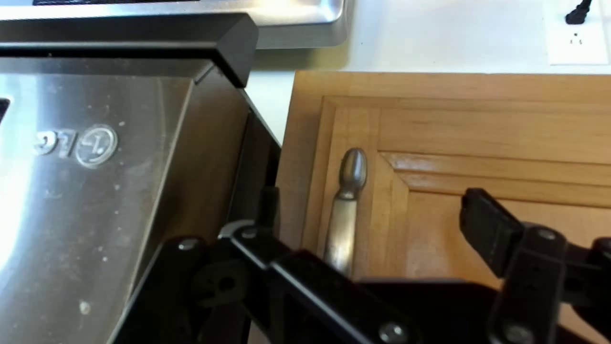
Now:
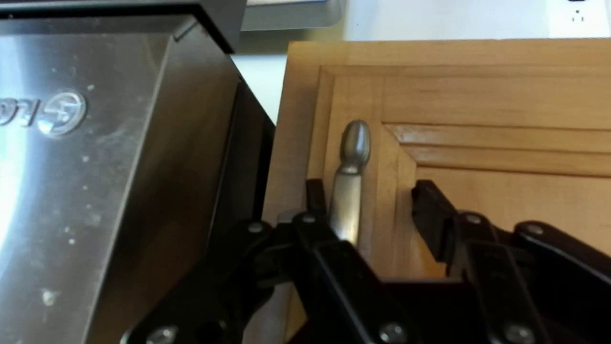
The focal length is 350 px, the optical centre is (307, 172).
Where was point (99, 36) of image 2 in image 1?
[129, 77]
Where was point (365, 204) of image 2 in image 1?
[361, 226]
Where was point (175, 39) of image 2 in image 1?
[195, 82]
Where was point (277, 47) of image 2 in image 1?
[285, 63]
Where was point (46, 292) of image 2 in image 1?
[82, 303]
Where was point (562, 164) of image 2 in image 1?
[542, 193]
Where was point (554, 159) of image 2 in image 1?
[535, 188]
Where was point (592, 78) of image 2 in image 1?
[570, 114]
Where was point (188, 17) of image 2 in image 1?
[207, 61]
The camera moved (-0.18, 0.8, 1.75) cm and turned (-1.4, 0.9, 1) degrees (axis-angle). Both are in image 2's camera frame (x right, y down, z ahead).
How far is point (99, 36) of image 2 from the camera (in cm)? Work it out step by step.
In image 1: (129, 77)
Lens distortion: small
With the camera's turn undone = (129, 77) rotated by (1.4, -0.9, -1) degrees = (119, 70)
Parallax in y = 70 - 36 = 34 px
Pixels from centre = 70 - 172 = -102 px
Depth = (focal length * move down - pixels from centre * move ahead) / parallax = (350 * 0.8 - (-102) * 1.75) / 34 = (280 - (-178.5)) / 34 = 458.5 / 34 = 13.5 cm
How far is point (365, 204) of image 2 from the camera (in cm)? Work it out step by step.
In image 1: (361, 226)
Lens distortion: small
With the camera's turn undone = (361, 226) rotated by (1.4, -0.9, -1) degrees = (356, 216)
Parallax in y = 216 - 204 = 12 px
Pixels from centre = 216 - 172 = 44 px
Depth = (focal length * move down - pixels from centre * move ahead) / parallax = (350 * 0.8 - 44 * 1.75) / 12 = (280 - 77) / 12 = 203 / 12 = 16.9 cm
